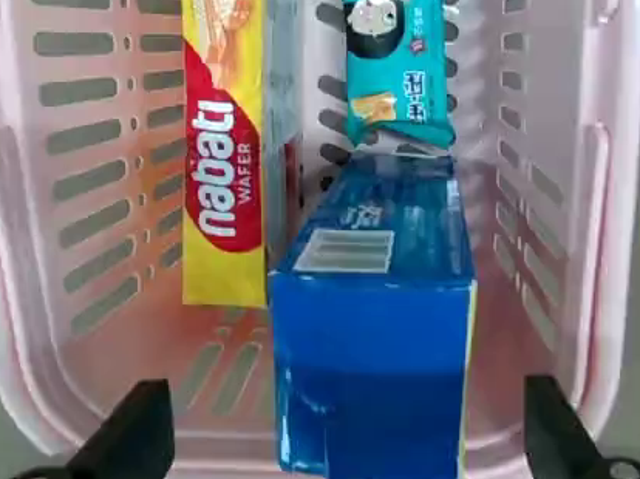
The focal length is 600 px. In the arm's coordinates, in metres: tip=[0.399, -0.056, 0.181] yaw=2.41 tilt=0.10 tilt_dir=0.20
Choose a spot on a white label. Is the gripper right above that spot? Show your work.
White label: at (345, 251)
Going straight down, the gripper lands at: (355, 375)
Offset right in the picture ≈ -0.004 m
Offset up in the picture ≈ 0.027 m
Picture right, in the arm's axes = (cos(yaw), sin(yaw)) = (cos(2.41), sin(2.41)) = (-0.744, 0.668)
Picture up, in the arm's axes = (-sin(yaw), cos(yaw)) = (-0.668, -0.744)
Move = offset right × picture right + offset up × picture up = -0.004 × (-0.744, 0.668) + 0.027 × (-0.668, -0.744) = (-0.015, -0.023) m
Target = tip + move = (0.399, -0.056) + (-0.015, -0.023) = (0.384, -0.079) m
Length of the move = √((-0.015)² + (-0.023)²) = 0.027 m
Lined up (within 0.02 m)? 0.027 ≥ 0.02, so no
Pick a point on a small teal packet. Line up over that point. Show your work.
Small teal packet: at (394, 13)
Going straight down, the gripper lands at: (355, 375)
Offset right in the picture ≈ 0.005 m
Offset up in the picture ≈ 0.101 m
Picture right, in the arm's axes = (cos(yaw), sin(yaw)) = (cos(2.41), sin(2.41)) = (-0.744, 0.668)
Picture up, in the arm's axes = (-sin(yaw), cos(yaw)) = (-0.668, -0.744)
Move = offset right × picture right + offset up × picture up = 0.005 × (-0.744, 0.668) + 0.101 × (-0.668, -0.744) = (-0.071, -0.072) m
Target = tip + move = (0.399, -0.056) + (-0.071, -0.072) = (0.328, -0.128) m
Length of the move = √((-0.071)² + (-0.072)²) = 0.101 m
Lined up before the move (within 0.02 m)? 0.101 ≥ 0.02, so no
